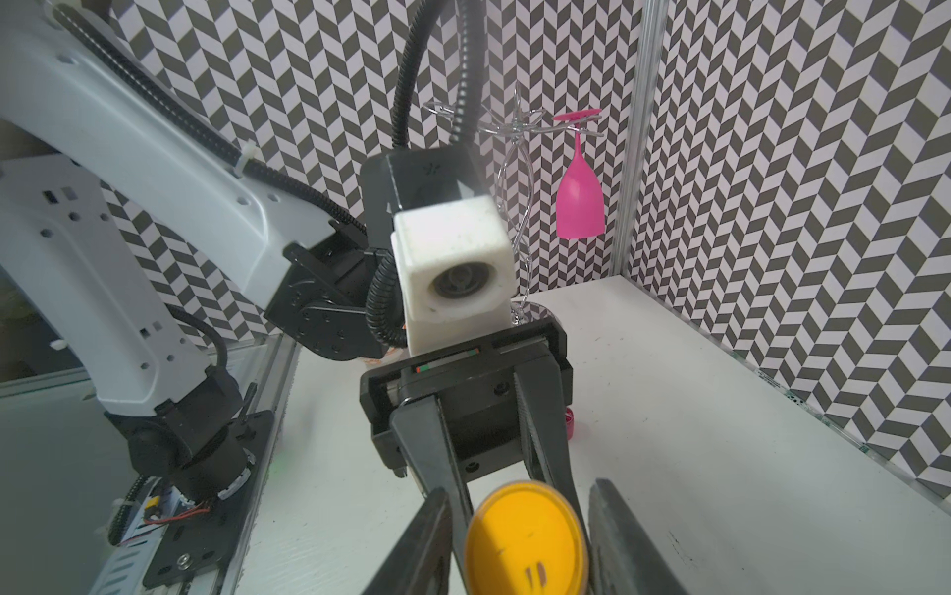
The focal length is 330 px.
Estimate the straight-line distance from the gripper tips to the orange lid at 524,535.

1.8 cm

